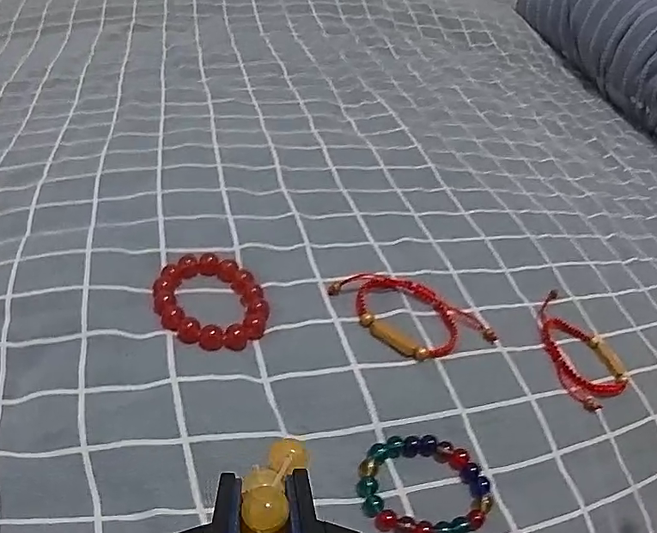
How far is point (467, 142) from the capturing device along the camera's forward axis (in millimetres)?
574

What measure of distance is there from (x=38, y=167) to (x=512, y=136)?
0.525 m

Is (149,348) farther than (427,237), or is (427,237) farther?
(427,237)

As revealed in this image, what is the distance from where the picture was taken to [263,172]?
0.436 m

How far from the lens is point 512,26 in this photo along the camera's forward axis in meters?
0.980

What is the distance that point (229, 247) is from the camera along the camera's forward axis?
0.351 m

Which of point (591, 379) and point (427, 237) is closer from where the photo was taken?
point (591, 379)

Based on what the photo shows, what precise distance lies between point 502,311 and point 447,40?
0.693m

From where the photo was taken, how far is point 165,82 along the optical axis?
57.0cm

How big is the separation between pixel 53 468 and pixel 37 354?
74mm

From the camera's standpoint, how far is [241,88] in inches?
22.69

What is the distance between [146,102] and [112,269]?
281 mm

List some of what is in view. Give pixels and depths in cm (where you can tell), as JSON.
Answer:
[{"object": "bed", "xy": [6, 189], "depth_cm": 37.5}, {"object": "red bead bracelet", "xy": [210, 300]}, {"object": "yellow bead bracelet", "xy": [269, 503]}, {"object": "multicoloured bracelet", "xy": [424, 489]}]

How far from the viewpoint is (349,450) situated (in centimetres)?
24.9

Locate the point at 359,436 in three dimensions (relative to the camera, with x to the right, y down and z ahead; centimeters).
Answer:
(1.7, 8.4, 25.5)

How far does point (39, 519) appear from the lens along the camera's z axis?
0.188 metres

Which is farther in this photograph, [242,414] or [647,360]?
[647,360]

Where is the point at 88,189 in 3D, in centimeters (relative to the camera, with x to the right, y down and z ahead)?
(-18.5, -6.7, 38.4)
